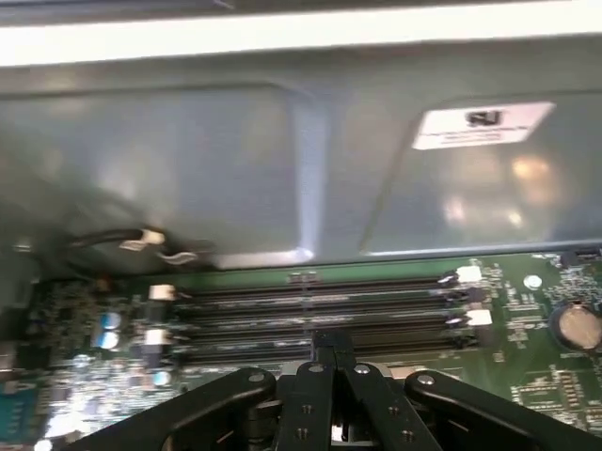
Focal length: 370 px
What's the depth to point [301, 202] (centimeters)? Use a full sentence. Measured from the camera, point [301, 202] is 13.6 cm away.
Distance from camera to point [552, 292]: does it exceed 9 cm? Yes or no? Yes.
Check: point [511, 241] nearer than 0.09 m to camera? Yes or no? No.
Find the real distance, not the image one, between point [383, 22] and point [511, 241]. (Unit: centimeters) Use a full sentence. Measured point to point, point [383, 22] and point [511, 241] are 16.3 cm apart.
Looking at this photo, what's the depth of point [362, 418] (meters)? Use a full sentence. From where the picture was taken, point [362, 418] is about 0.094 m away.
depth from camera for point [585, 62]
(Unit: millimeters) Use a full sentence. From the viewpoint of this photo, point [585, 62] is 75 mm away.
